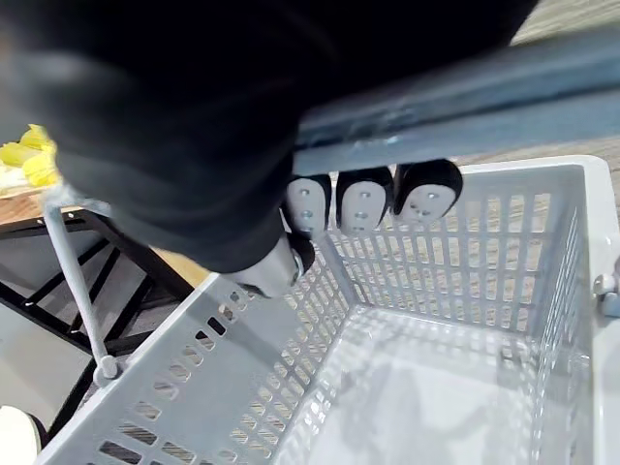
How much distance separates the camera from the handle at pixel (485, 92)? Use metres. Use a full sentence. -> The range from the camera to the handle at pixel (485, 92) is 0.049 m.
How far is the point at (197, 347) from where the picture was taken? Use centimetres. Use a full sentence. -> Relative to the camera, the point at (197, 347) sits at a depth of 23.9 cm.
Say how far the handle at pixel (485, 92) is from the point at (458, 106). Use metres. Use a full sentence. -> As the crow flies, the handle at pixel (485, 92) to the point at (458, 106) is 0.004 m.
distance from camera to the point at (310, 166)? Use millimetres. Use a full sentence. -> The range from the camera to the point at (310, 166) is 72 mm.
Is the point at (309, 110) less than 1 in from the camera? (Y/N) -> N.
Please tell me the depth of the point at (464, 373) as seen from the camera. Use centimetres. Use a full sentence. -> The range from the camera to the point at (464, 373) is 30.6 cm.
